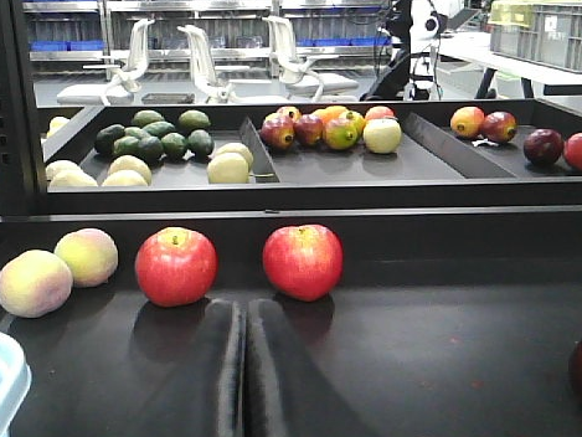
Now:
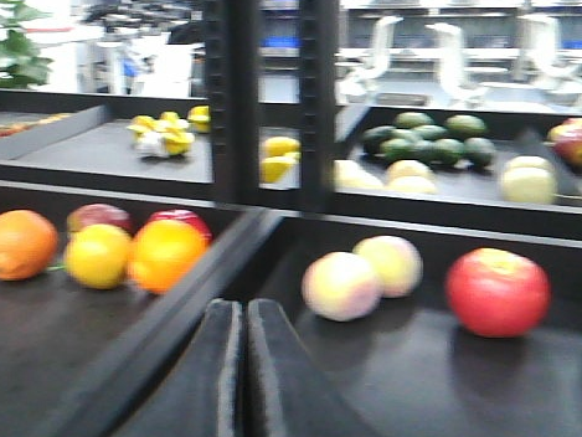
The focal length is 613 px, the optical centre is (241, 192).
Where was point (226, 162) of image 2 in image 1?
out of view
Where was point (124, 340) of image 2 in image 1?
out of view
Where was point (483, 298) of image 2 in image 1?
[160, 272]
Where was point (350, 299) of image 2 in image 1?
[38, 294]
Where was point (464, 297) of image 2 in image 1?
[146, 274]
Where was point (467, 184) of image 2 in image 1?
[187, 173]
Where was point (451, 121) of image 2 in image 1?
[183, 116]
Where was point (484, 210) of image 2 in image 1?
[179, 194]
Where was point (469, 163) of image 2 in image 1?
[191, 153]
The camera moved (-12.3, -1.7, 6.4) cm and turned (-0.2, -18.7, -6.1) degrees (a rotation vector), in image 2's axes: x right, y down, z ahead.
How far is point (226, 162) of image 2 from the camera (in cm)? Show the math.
Same point in image 1: out of view, so can't triangulate
Depth by eye ≈ 88.7 cm
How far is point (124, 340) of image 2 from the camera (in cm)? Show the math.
Same point in image 1: out of view, so can't triangulate
Depth by eye ≈ 55.1 cm
